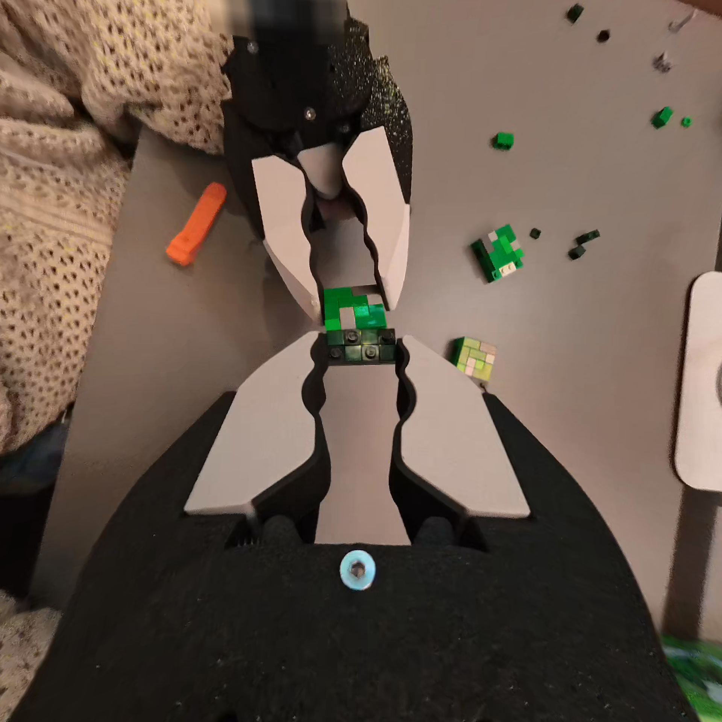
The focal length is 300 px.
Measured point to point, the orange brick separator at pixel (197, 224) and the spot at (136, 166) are 0.07 meters apart.
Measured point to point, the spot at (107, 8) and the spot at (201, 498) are 0.29 meters apart.
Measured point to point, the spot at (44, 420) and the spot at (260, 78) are 0.32 meters apart.
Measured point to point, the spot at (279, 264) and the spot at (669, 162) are 0.43 meters apart.
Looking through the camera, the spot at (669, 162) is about 0.32 meters away.
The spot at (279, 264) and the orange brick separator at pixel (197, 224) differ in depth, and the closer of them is the spot at (279, 264).
